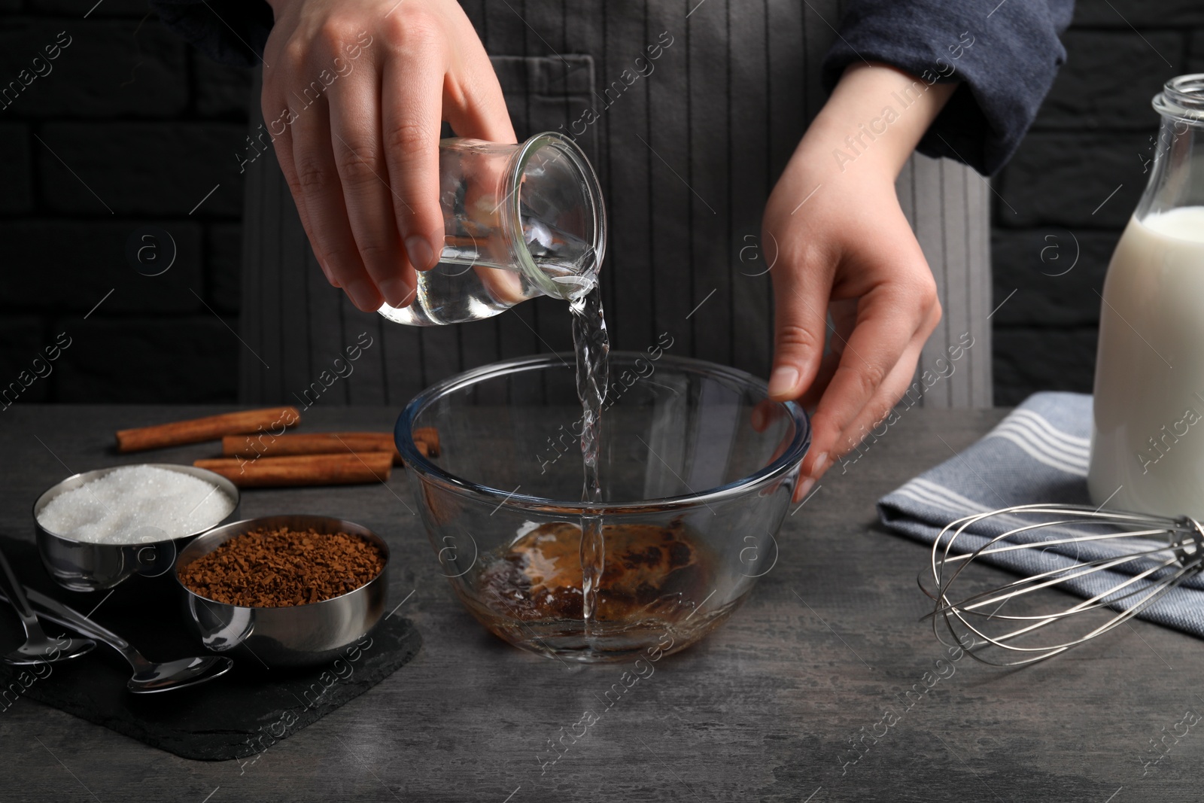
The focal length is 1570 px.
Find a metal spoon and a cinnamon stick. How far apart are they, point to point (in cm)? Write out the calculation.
Metal spoon: pixel (136, 658), depth ≈ 71.0 cm
Cinnamon stick: pixel (313, 445), depth ≈ 93.1 cm
Offset in the image plane ≈ 9.9 cm
Depth offset = 93.1 − 71.0 = 22.1 cm
Total distance = √(offset in the image plane² + depth offset²) = √(9.9² + 22.1²) = 24.2 cm
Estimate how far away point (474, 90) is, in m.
0.78
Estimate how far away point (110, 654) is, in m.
0.73
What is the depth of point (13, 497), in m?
0.89
